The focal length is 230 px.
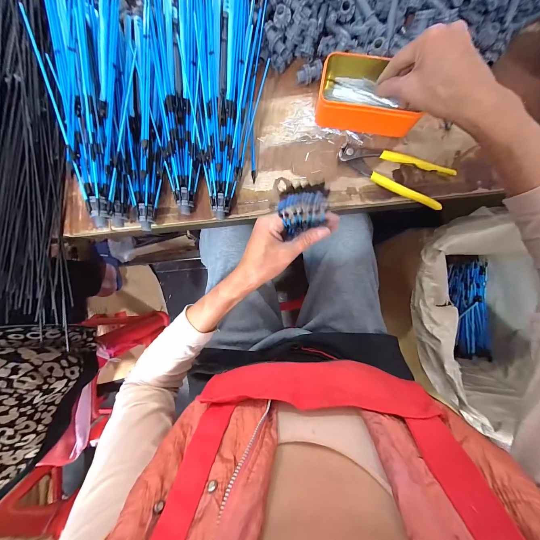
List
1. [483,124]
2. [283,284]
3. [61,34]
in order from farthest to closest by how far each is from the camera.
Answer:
[283,284]
[61,34]
[483,124]

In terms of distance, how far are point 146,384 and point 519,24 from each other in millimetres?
723

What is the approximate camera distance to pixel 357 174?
357mm

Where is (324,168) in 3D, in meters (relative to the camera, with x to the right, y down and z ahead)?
(0.084, -0.156, 0.359)

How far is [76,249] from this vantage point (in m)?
1.089

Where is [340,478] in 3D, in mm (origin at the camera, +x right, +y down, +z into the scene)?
(55, 162, 181)

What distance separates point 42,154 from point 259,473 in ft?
1.654

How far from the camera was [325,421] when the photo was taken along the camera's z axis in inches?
8.74

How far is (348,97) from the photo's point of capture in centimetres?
34.9

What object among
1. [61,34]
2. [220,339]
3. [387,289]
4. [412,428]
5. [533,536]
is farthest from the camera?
[387,289]

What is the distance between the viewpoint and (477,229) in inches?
14.96

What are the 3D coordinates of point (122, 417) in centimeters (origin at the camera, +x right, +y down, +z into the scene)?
(-17.2, 17.2, 27.2)

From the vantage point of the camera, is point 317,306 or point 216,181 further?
point 317,306

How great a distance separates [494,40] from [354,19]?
0.191 meters

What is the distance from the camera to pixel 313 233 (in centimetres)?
28.4

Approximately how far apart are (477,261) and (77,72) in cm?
91.6

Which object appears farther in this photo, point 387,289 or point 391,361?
point 387,289

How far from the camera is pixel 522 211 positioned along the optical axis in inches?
9.68

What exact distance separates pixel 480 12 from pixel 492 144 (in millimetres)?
256

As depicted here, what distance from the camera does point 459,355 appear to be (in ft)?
2.290

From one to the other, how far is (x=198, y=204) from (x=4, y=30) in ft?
1.210

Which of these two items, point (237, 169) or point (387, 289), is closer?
point (237, 169)

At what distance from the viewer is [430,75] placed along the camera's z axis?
0.815 feet
